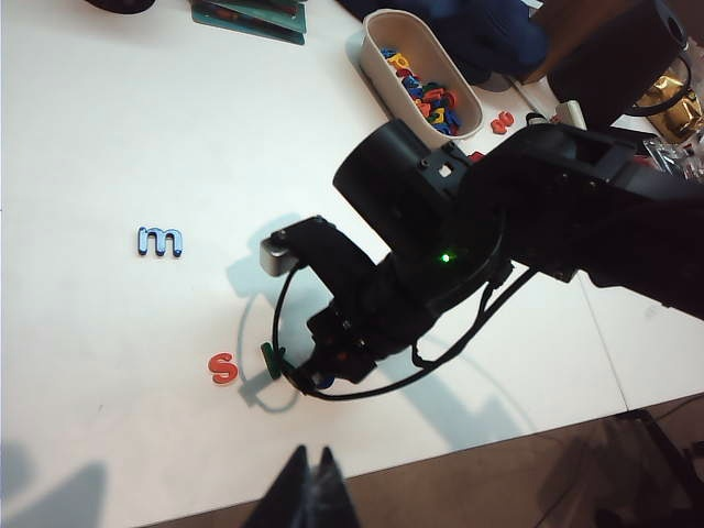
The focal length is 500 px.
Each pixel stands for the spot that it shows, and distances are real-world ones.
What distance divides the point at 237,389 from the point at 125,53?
13.33 inches

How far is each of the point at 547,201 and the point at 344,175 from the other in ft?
0.401

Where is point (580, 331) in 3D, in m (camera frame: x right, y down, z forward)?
(0.275, 0.083, 0.629)

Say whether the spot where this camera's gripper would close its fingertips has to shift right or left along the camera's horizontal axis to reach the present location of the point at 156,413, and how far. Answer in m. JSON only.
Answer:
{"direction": "left", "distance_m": 0.142}

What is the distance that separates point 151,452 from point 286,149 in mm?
315

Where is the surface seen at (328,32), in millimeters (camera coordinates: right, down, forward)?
(-42, -294, 632)

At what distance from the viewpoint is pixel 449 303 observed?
31.3 cm

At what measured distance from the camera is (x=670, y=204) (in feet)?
0.690

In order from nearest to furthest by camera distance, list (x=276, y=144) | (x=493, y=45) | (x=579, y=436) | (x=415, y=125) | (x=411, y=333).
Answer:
(x=411, y=333)
(x=276, y=144)
(x=415, y=125)
(x=493, y=45)
(x=579, y=436)

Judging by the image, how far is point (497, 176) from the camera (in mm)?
240

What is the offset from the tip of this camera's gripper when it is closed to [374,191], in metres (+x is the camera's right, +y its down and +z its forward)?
(0.017, -0.082, 0.201)

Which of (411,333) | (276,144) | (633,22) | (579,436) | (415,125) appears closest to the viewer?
(411,333)

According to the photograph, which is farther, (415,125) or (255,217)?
(415,125)

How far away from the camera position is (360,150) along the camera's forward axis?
0.293 m

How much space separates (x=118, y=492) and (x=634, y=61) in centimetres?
85.6

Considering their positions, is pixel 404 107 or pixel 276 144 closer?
pixel 276 144

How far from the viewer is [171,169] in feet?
1.497

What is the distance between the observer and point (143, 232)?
0.417 metres

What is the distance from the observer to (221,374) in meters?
0.404

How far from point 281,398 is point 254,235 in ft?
0.497

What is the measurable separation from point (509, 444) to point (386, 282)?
49.57 inches

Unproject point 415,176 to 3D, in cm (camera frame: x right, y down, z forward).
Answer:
(3.1, -5.0, 28.3)

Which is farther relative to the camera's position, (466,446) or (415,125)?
(415,125)

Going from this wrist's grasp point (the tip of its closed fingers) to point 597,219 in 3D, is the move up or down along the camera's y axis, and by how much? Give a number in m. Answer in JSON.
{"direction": "up", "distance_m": 0.058}

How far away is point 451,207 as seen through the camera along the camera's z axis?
10.63 inches

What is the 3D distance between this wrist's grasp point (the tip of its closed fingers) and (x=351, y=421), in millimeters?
360

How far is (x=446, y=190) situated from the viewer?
0.921 feet
